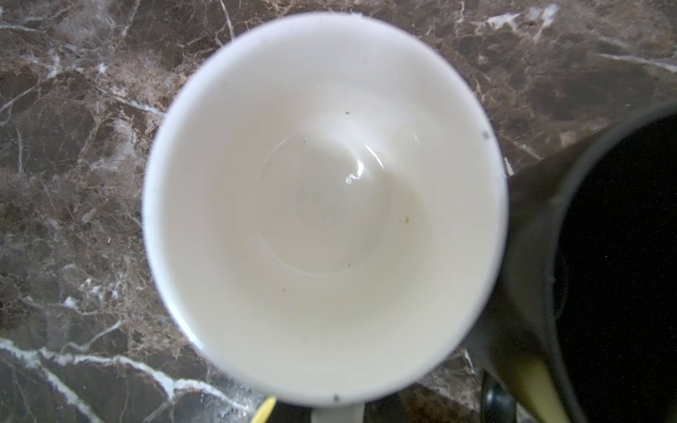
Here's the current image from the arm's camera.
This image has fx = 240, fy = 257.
From the lens, point (159,324) is about 15.1 centimeters away.
From the lens, point (485,109) is about 14.9 centimeters away.
From the lens, point (93,149) is about 17.5 centimeters away.
From the lens, point (68,33) is about 19.3 centimeters away.
From the lens, point (605,63) is about 14.6 centimeters away.
From the lens, point (93,96) is about 18.1 centimeters away.
Point (552,25) has a depth from the camera of 15.3 centimeters.
The estimated distance from point (93,96) to point (485,109) is 28.4 centimeters.
